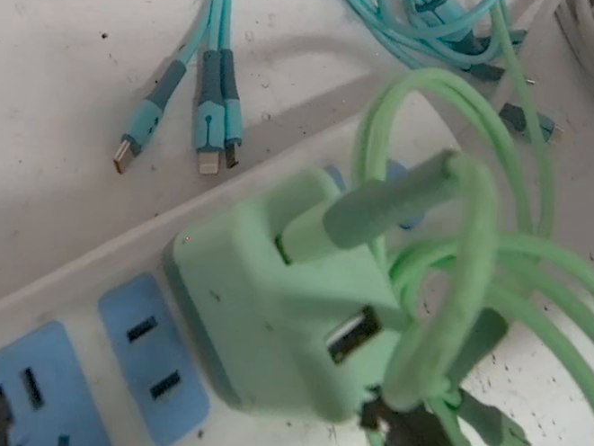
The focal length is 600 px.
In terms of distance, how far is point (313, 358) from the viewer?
0.395ft

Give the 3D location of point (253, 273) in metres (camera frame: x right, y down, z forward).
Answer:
(-0.009, 0.008, 0.120)

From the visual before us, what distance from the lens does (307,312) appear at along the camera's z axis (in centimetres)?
12.0

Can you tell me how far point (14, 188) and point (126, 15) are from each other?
6.5cm

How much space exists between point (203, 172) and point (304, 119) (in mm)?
47

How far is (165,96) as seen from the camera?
182 mm

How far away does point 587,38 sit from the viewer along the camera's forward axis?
32.1cm

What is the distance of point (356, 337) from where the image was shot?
122mm

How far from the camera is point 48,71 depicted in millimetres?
168

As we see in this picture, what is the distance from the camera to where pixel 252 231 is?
12.1cm

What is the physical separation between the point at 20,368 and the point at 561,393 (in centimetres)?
20.9

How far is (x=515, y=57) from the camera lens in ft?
0.954

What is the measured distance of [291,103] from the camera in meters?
0.218

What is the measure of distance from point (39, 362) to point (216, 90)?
9.8 cm

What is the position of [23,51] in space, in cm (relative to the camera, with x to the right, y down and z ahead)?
(-8.1, -4.7, 16.4)

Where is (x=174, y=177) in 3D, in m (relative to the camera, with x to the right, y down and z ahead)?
(-0.039, -0.013, 0.186)
